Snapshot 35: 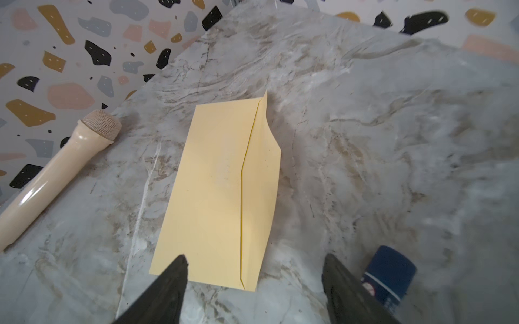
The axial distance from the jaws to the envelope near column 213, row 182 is 12.7 centimetres.
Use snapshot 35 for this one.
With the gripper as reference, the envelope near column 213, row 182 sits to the left.
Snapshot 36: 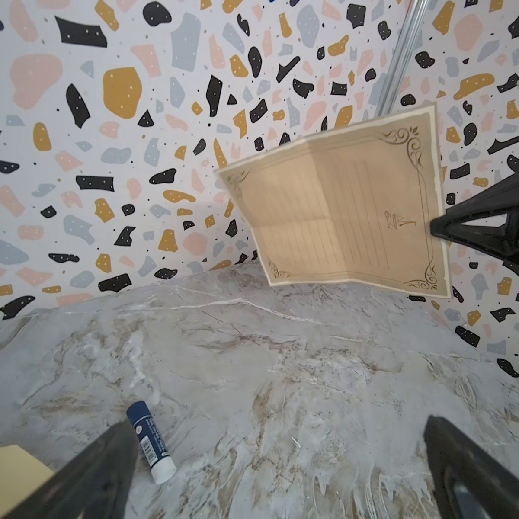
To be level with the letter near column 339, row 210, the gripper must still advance 24.9 centimetres.
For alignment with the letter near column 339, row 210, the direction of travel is right.
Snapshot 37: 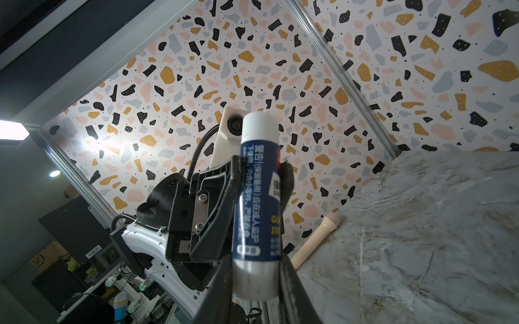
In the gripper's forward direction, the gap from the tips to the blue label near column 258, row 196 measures 1.3 centimetres.
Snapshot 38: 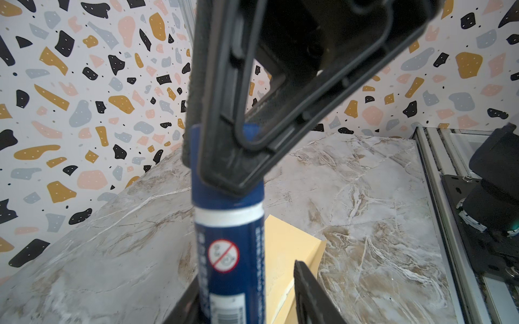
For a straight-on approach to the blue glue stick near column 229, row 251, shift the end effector 0.8 centimetres left and 4.2 centimetres up.
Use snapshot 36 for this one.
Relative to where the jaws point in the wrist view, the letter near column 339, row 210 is 0.3 centimetres up.
